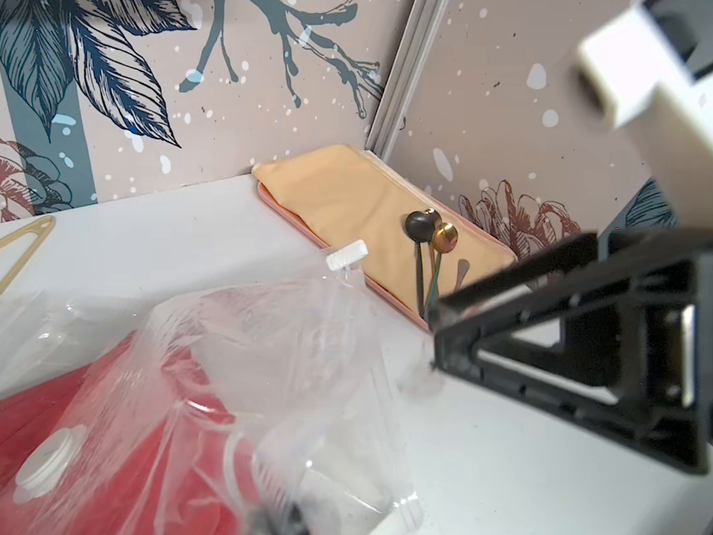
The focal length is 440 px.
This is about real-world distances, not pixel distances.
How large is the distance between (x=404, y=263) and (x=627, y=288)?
1.758 ft

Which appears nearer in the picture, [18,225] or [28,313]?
[28,313]

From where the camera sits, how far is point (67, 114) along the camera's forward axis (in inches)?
20.68

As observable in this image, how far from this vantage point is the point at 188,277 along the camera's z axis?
0.540 m

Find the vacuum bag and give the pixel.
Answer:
(123, 331)

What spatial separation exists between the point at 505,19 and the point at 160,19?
0.516 m

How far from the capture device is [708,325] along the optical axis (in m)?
0.142

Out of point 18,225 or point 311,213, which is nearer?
point 18,225

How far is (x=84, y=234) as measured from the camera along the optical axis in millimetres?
530

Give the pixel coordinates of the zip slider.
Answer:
(348,255)

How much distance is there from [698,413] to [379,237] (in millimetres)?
580

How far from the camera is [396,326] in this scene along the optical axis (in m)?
0.600

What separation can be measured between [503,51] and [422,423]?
1.835ft

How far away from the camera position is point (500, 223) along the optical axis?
83.3 cm

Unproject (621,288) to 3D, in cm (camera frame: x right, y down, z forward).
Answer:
(8.0, 0.6, 15.5)

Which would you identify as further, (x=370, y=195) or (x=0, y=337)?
(x=370, y=195)

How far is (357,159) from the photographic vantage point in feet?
2.845

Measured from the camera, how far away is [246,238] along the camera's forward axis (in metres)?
0.628

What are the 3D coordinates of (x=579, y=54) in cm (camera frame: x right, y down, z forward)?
(7.5, -6.9, 17.2)

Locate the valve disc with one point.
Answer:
(50, 463)
